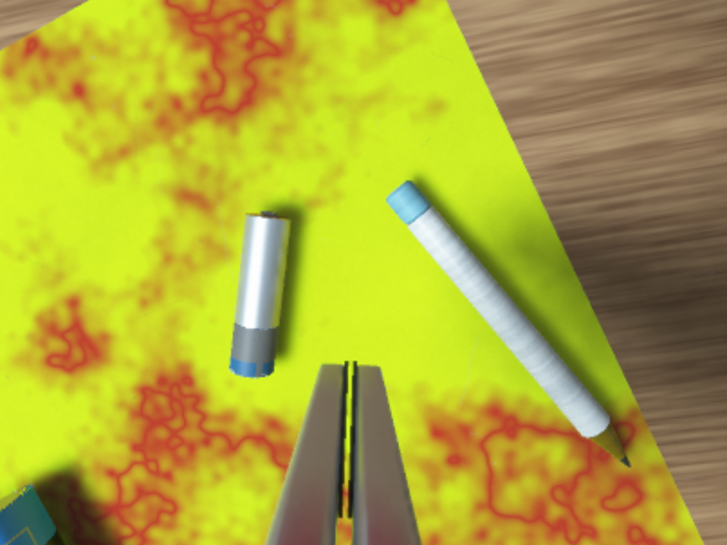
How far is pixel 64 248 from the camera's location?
178 millimetres

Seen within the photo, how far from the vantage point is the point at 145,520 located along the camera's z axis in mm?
191

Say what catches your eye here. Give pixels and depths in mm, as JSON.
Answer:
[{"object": "pen", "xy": [506, 318], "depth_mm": 162}, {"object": "battery", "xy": [260, 295], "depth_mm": 162}]

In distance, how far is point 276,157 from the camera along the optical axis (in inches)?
6.65

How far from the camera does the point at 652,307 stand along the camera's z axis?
0.170m

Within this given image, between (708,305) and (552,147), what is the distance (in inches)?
2.66

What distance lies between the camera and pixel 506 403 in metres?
0.177

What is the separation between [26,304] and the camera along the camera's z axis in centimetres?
18.2

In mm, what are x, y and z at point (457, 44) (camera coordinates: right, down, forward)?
(29, -71, 160)

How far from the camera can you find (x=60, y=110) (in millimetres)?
171

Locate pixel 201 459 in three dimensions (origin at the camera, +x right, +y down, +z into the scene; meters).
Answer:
(-0.056, 0.063, 0.187)

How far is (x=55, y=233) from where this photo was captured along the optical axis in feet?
0.583
